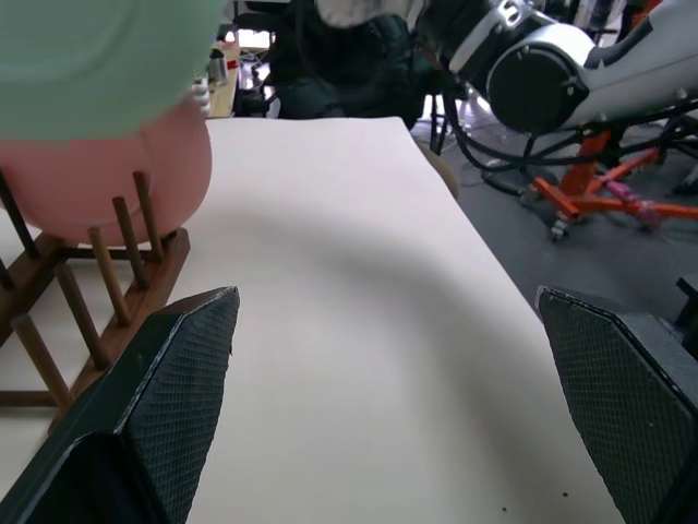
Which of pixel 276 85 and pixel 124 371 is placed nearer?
pixel 124 371

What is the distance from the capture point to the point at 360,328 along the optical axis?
0.332 meters

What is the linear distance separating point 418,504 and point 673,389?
0.647 ft

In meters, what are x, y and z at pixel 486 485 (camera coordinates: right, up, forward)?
(0.077, -0.121, 0.235)

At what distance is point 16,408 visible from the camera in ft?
0.850

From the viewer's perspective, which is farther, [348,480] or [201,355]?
[348,480]

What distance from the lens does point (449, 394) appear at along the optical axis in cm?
28.4

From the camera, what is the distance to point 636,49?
0.850 feet

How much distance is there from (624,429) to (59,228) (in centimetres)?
41.2

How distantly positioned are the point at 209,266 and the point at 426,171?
1.067ft

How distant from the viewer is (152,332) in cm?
7.2

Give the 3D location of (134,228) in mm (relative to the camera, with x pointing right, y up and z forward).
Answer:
(-177, 31, 355)

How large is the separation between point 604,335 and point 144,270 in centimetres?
33.3

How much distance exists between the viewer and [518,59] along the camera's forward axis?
28.0cm

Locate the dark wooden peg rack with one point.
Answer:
(98, 274)

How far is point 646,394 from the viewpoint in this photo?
66 millimetres

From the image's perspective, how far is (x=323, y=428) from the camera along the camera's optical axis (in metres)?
0.260

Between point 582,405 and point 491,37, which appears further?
point 491,37
